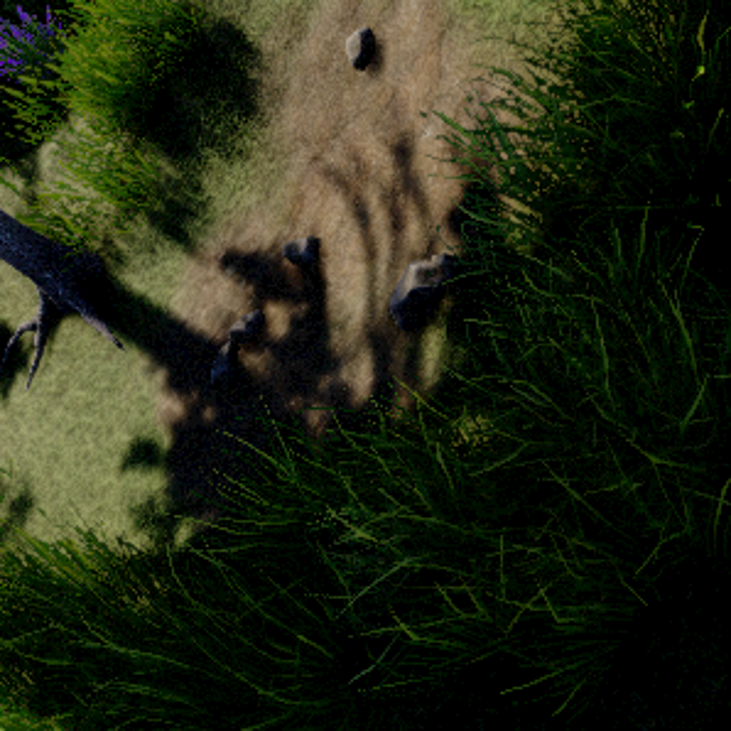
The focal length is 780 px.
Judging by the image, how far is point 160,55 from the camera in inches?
232

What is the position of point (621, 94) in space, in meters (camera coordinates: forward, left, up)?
(2.68, -0.89, 0.93)

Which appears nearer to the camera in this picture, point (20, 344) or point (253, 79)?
point (253, 79)

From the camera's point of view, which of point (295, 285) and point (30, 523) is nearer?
point (295, 285)

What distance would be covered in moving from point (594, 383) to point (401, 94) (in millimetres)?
2630

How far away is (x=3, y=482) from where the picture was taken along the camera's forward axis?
6.19 metres

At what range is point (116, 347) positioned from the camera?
5884mm

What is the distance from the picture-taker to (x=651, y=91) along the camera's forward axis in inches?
108

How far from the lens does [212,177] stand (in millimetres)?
5646

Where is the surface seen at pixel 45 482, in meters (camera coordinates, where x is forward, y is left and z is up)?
(5.76, 2.20, -0.84)

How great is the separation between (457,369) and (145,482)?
2.42 meters

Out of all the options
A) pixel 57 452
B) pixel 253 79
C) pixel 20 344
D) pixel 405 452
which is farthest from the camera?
pixel 20 344

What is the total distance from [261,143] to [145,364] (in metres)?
1.65

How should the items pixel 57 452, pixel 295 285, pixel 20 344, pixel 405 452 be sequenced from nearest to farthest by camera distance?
pixel 405 452 → pixel 295 285 → pixel 57 452 → pixel 20 344

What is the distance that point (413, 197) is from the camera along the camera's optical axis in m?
4.07

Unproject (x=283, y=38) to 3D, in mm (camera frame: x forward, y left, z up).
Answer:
(5163, 477, 2026)

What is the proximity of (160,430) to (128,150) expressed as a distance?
2.35 metres

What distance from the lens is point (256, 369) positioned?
15.1 ft

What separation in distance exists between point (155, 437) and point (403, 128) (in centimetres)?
239

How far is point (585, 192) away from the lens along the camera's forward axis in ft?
10.1

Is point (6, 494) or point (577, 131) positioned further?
point (6, 494)

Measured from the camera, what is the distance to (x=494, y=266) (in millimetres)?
3148

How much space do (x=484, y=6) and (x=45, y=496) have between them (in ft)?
13.8
